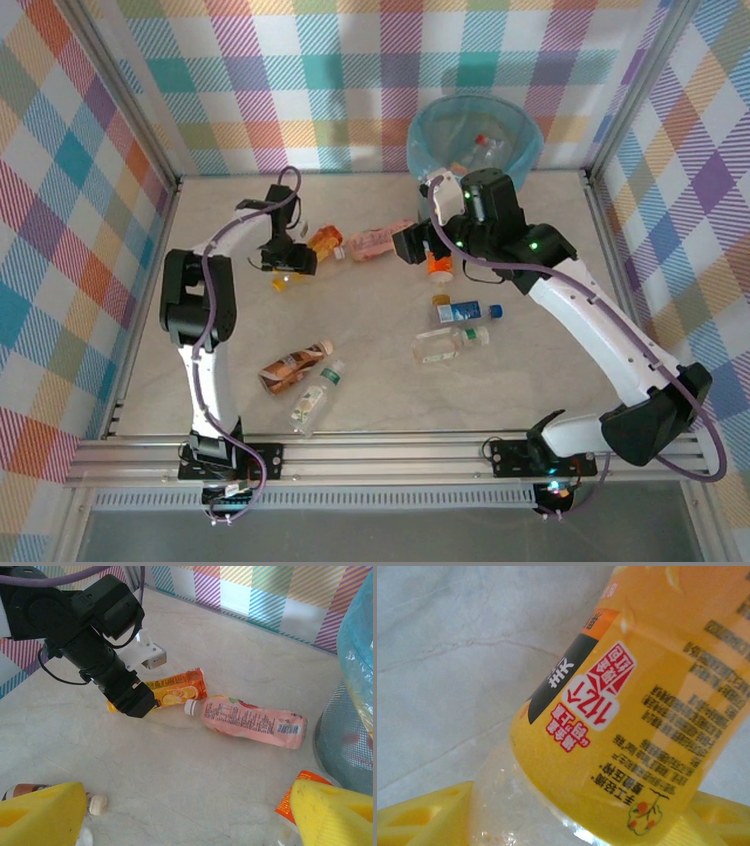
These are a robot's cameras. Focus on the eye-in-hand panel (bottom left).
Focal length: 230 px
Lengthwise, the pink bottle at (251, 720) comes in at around 210 mm.
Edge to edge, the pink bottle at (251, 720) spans 56 mm.
